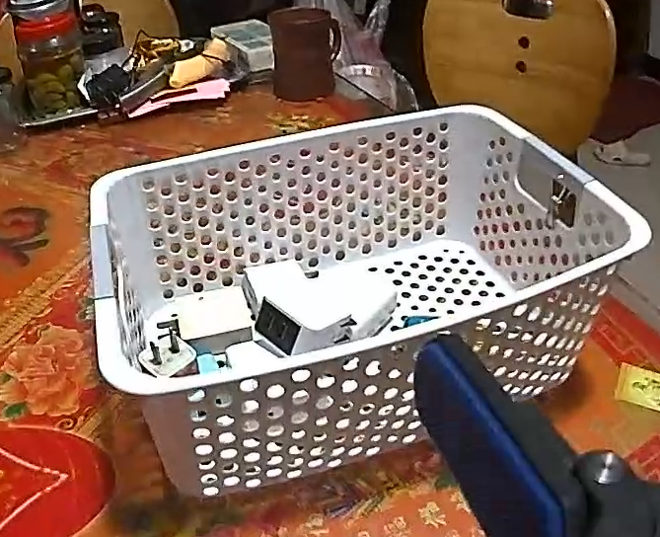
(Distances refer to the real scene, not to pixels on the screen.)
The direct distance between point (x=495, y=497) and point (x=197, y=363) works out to 12.1 inches.
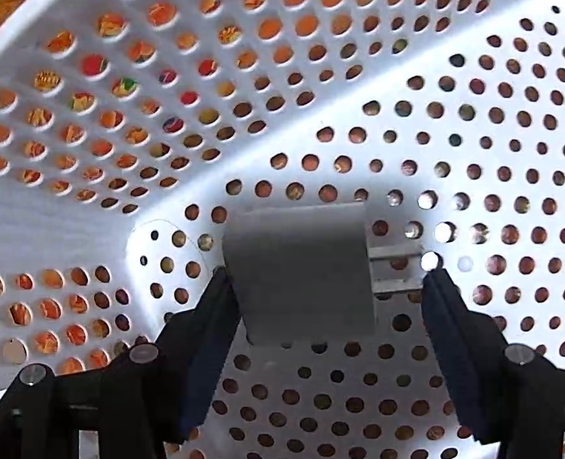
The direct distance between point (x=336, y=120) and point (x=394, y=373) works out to 4.4 inches.
